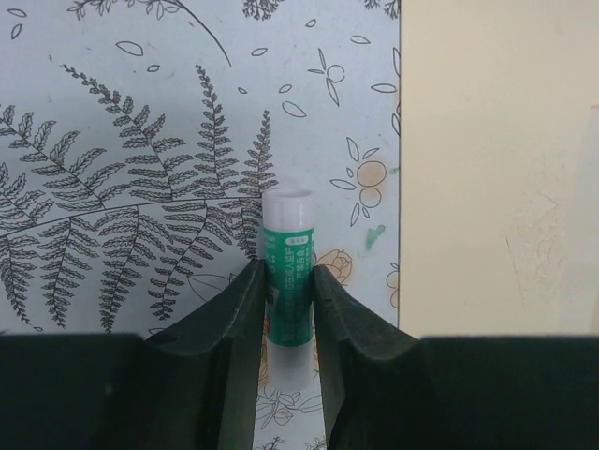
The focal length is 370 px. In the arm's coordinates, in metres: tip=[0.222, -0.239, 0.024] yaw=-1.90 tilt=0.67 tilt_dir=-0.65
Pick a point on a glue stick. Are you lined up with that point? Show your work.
Glue stick: at (287, 216)
Going straight down, the gripper lands at: (288, 272)
Offset right in the picture ≈ -0.003 m
Offset up in the picture ≈ 0.027 m
Picture right, in the arm's axes = (cos(yaw), sin(yaw)) = (cos(-1.90), sin(-1.90)) = (-0.323, -0.946)
Picture up, in the arm's axes = (-sin(yaw), cos(yaw)) = (0.946, -0.323)
Move = offset right × picture right + offset up × picture up = -0.003 × (-0.323, -0.946) + 0.027 × (0.946, -0.323) = (0.027, -0.006) m
Goal = tip + move = (0.222, -0.239) + (0.027, -0.006) = (0.249, -0.245) m
Distance to move = √(0.027² + (-0.006)²) = 0.028 m
Lined up (within 0.02 m)? 0.028 ≥ 0.02, so no
